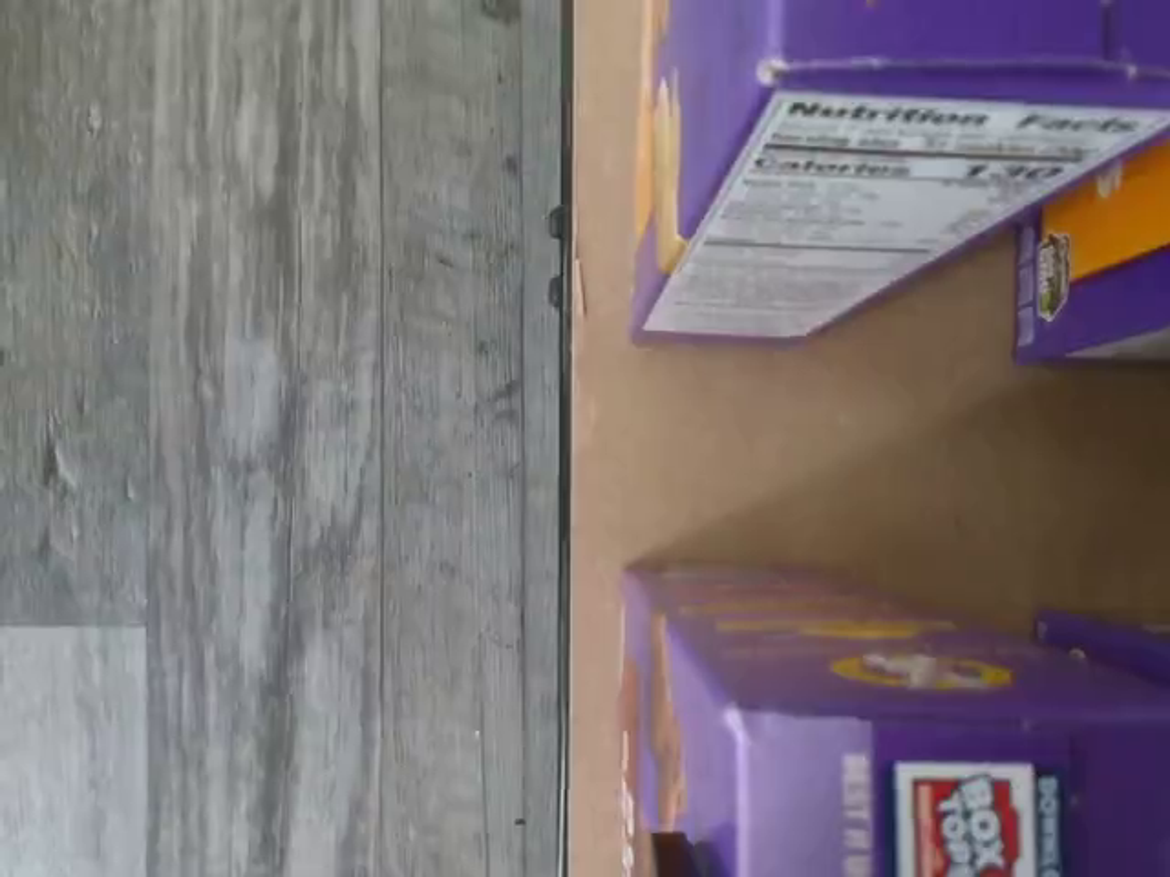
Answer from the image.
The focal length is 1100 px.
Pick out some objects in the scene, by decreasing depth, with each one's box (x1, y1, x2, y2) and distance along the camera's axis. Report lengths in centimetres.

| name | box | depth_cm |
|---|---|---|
| purple cardboard box | [1016, 143, 1170, 362] | 26.0 |
| purple cardboard box | [1035, 610, 1170, 685] | 24.7 |
| purple cardboard box | [633, 0, 1170, 340] | 13.0 |
| purple cardboard box | [622, 570, 1170, 877] | 10.8 |

